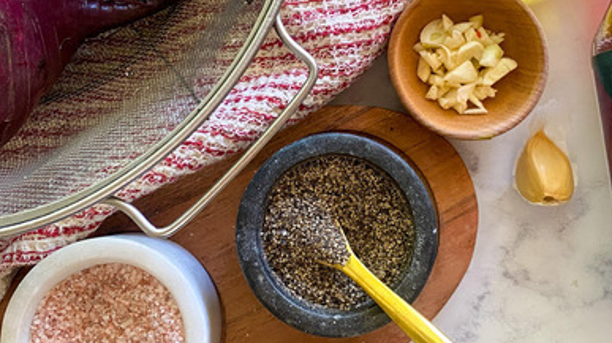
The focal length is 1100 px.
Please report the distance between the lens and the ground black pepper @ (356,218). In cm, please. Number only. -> 40.9
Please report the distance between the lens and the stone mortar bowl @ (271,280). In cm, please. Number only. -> 39.4
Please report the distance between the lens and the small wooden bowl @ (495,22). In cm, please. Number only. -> 42.1
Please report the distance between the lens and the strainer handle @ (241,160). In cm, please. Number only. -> 36.6
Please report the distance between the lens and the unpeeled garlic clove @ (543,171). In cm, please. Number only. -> 42.0
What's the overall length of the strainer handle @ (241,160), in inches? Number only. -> 3.2
